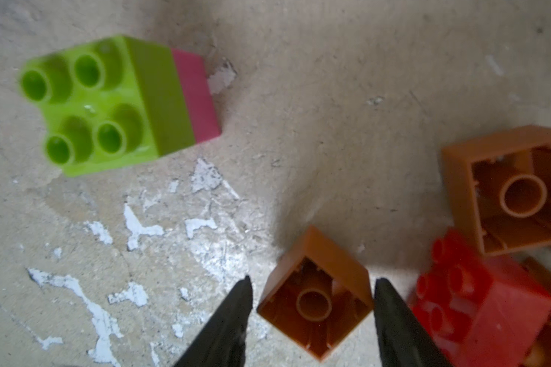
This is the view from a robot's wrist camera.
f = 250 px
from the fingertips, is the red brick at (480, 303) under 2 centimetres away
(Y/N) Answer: N
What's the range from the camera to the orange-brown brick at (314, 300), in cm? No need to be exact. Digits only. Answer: 10
